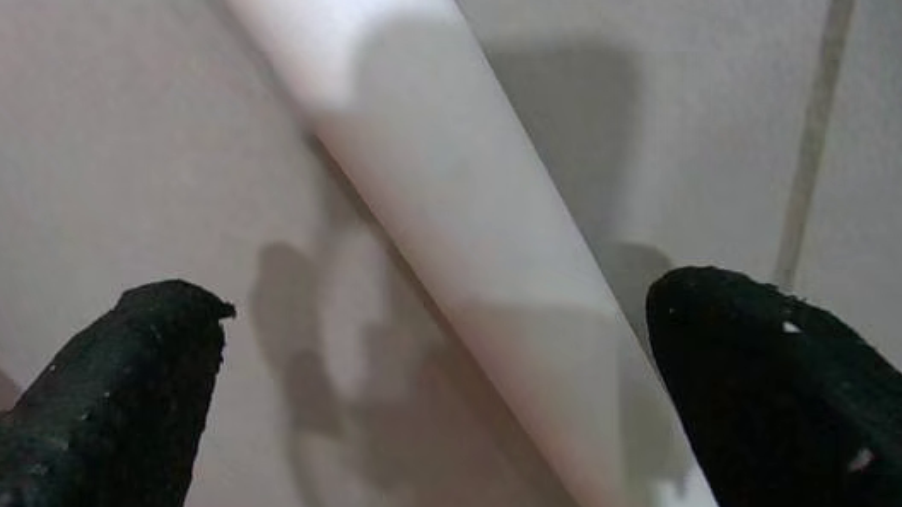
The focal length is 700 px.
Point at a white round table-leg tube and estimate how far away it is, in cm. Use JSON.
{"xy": [415, 156], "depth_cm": 11.4}
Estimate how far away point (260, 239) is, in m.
0.175
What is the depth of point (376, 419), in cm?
20.0
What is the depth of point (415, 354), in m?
0.179
